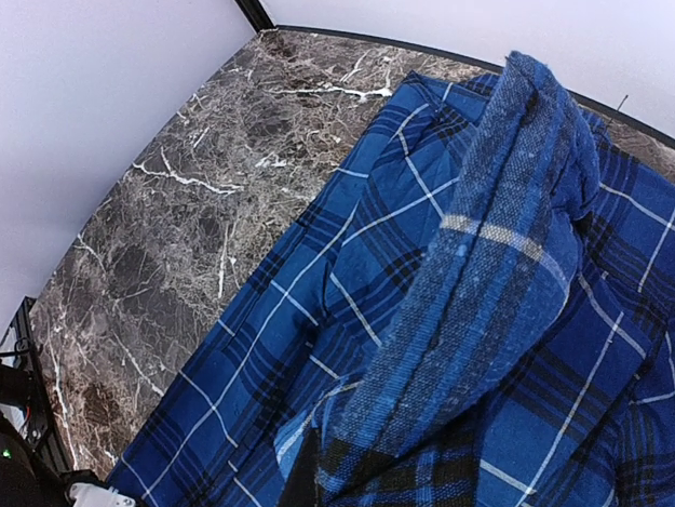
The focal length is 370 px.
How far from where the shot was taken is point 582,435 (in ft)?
0.60

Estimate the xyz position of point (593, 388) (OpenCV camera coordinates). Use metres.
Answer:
(0.173, 0.090, 0.197)

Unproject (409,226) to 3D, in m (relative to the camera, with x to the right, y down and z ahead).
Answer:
(0.060, -0.022, 0.301)

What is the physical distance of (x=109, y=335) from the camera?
1.324 feet

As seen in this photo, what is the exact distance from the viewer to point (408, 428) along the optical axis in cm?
7.3

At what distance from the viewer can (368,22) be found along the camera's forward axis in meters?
0.47

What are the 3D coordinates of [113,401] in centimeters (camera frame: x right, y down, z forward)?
(-26.2, 17.5, 35.7)

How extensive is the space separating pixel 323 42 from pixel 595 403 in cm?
55.7

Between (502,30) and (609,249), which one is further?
(502,30)

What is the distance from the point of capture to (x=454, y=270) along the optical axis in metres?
0.08

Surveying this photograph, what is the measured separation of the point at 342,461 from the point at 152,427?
327 millimetres

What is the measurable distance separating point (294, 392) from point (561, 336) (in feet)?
0.67

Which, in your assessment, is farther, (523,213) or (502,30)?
(502,30)

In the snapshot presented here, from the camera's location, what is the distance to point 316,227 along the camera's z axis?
334mm

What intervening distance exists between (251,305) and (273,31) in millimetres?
516

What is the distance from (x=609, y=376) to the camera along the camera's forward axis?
198mm

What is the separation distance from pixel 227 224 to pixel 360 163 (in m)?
0.17

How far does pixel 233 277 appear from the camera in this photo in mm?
366

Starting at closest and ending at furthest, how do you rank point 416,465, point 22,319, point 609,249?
point 416,465 → point 609,249 → point 22,319

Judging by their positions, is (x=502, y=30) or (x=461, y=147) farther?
(x=502, y=30)

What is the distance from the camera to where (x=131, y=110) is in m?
0.55

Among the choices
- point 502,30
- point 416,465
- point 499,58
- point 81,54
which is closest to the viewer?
point 416,465

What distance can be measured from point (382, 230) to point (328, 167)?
0.12 meters
